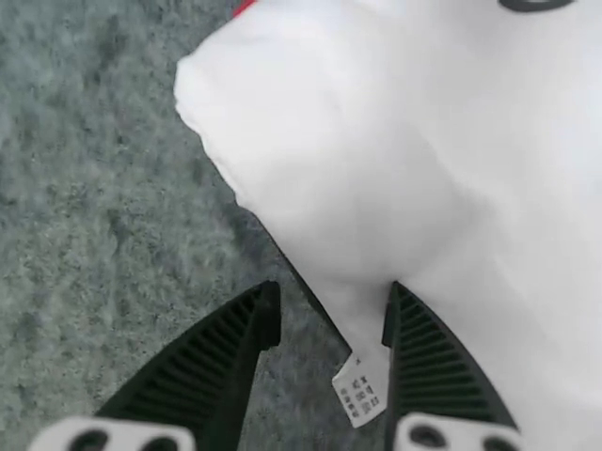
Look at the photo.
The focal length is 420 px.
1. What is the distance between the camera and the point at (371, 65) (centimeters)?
About 13.3 cm.
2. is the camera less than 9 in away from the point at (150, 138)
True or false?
True.
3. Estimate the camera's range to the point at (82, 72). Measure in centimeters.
About 16.1 cm.
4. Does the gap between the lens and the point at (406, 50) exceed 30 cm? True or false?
False.
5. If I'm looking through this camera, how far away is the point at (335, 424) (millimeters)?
About 178 mm.
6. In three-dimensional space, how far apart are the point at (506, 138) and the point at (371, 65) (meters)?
About 0.049 m.
